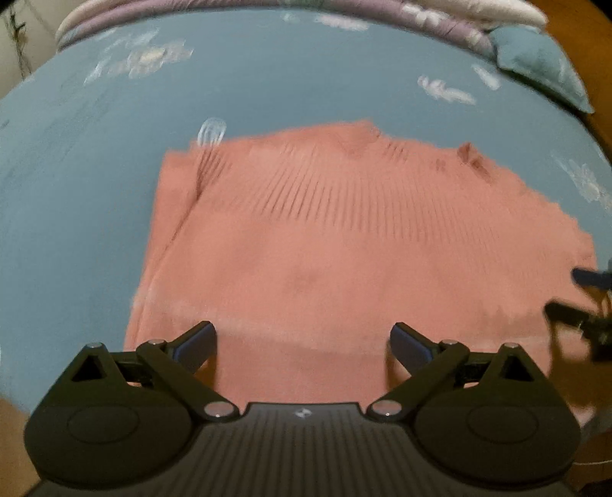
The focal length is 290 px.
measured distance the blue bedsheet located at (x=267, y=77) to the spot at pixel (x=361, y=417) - 367 millimeters.
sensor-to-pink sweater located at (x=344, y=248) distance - 165 millimeters.
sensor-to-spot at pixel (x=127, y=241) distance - 180 millimeters.
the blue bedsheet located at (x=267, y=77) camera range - 304 millimeters.
